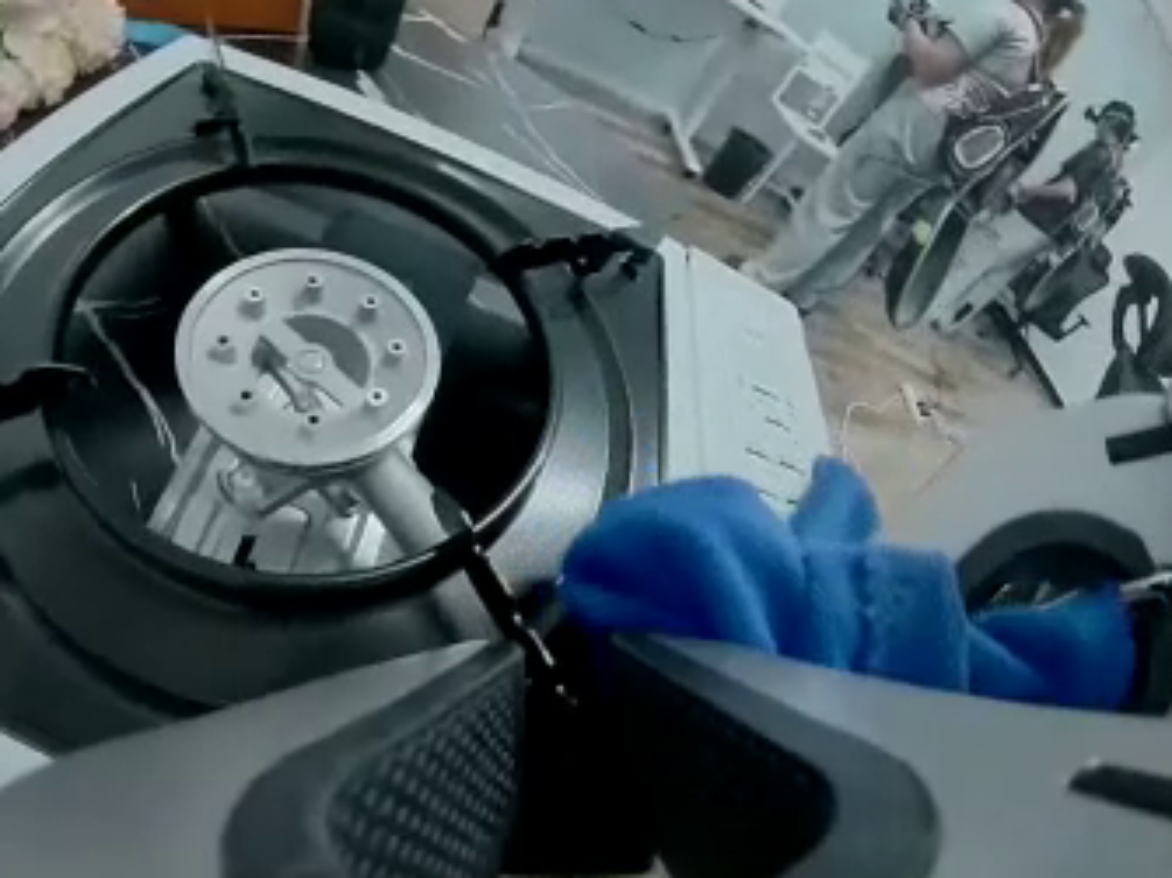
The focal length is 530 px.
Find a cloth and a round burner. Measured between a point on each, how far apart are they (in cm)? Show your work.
Cloth: pixel (697, 557), depth ≈ 9.0 cm
Round burner: pixel (309, 358), depth ≈ 13.4 cm
Offset across the image ≈ 9.9 cm
Depth offset = 13.4 - 9.0 = 4.4 cm
Total distance = √(offset across the image² + depth offset²) = √(9.9² + 4.4²) = 10.8 cm
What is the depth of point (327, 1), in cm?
33.2
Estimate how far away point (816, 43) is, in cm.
222.7
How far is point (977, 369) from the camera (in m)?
2.717
